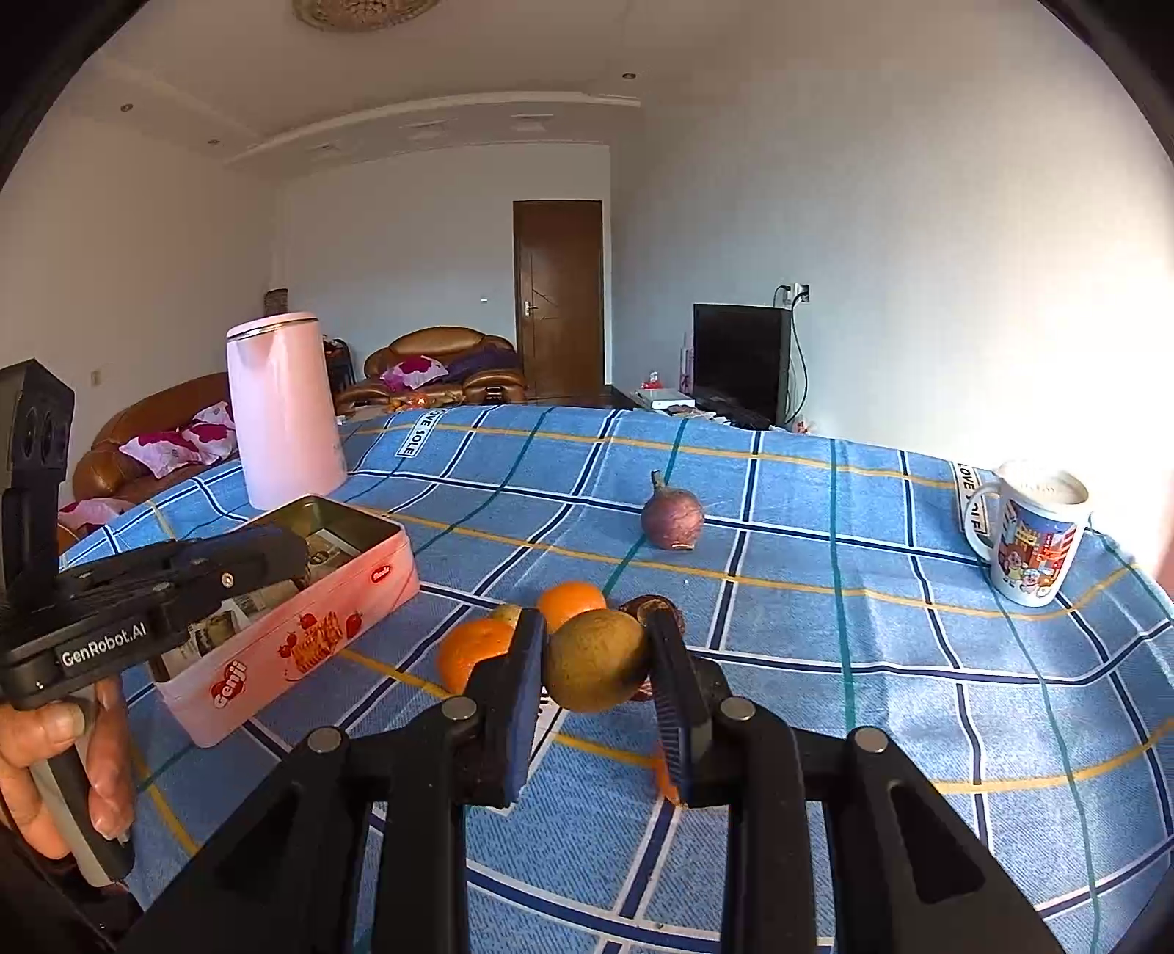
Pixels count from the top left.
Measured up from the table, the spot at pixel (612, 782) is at 0 mm.
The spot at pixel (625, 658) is 99 mm above the table.
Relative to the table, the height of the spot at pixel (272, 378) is 143 mm.
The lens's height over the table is 176 mm.
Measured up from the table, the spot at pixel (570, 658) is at 99 mm.
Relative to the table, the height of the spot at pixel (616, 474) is 20 mm.
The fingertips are 88 mm off the table.
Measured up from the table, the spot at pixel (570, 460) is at 25 mm.
